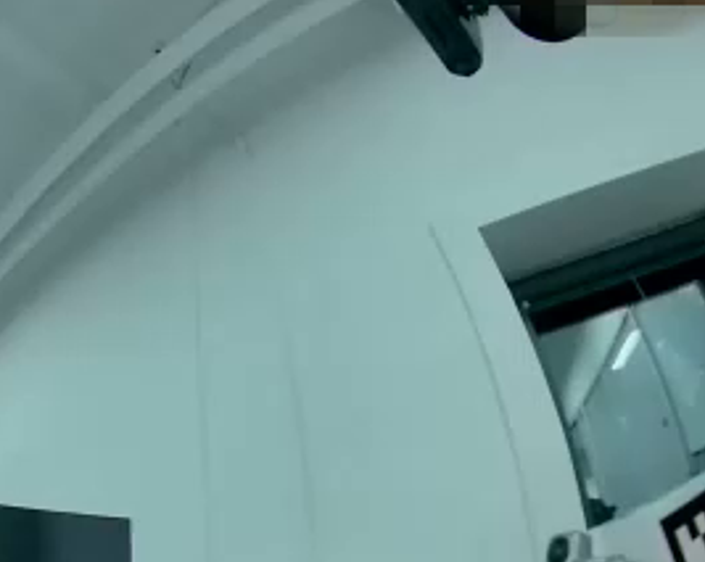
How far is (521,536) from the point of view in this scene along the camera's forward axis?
726 millimetres

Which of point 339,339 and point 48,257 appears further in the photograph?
point 48,257

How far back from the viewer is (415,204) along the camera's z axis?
4.085 ft

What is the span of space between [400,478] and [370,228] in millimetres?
710

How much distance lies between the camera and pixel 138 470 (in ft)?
3.526

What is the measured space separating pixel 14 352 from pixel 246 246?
170.7cm

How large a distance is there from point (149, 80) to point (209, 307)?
0.993m

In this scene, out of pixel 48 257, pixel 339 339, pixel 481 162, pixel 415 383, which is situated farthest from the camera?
pixel 48 257

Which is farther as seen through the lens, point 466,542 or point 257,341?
point 257,341

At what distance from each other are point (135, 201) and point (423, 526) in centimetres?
193.7

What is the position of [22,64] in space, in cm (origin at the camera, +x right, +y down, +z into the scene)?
(-153.5, -129.3, 161.3)

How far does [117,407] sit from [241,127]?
1.354 m

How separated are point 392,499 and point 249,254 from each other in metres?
0.917

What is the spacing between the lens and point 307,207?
140.0 cm

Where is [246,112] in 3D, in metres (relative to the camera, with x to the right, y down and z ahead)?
(-0.437, -0.804, 1.867)

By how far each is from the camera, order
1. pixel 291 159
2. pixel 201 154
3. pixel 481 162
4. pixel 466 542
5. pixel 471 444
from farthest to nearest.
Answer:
pixel 201 154, pixel 291 159, pixel 481 162, pixel 471 444, pixel 466 542

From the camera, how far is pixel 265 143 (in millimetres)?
1681

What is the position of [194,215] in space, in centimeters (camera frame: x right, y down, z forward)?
(-63.7, -30.3, 163.4)

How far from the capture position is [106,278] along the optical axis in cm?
169.3

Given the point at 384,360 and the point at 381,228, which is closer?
the point at 384,360

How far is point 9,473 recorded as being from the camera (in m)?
1.282

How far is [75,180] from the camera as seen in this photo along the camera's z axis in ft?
5.580

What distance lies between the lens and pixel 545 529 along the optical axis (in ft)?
2.364
